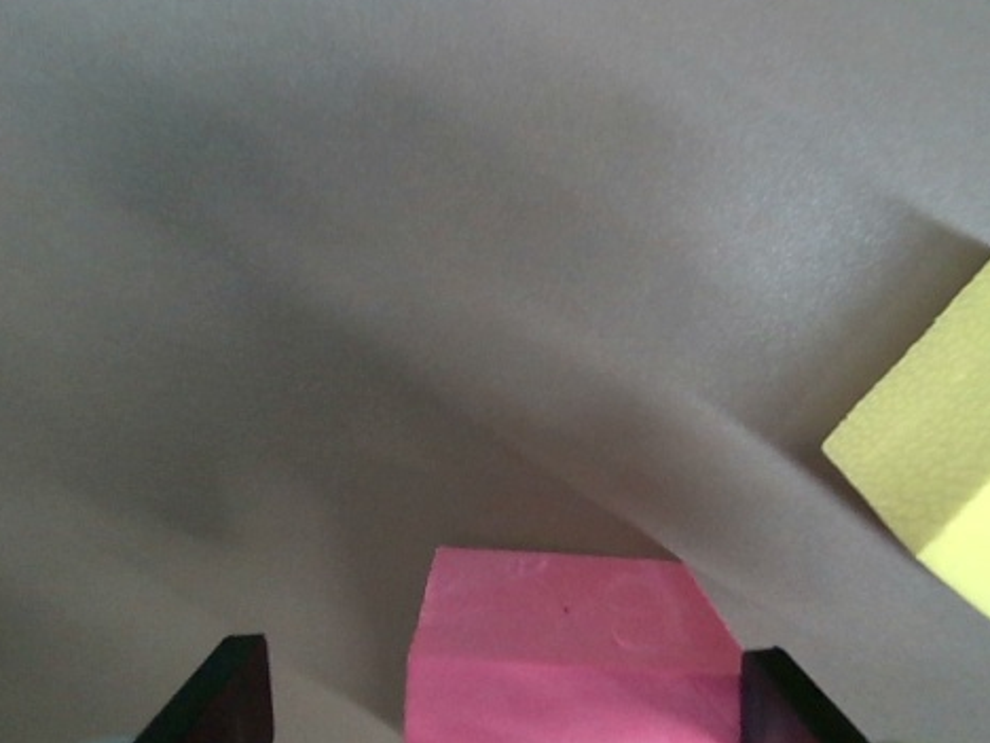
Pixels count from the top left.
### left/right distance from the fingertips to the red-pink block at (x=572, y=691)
Right: 1.2 cm.

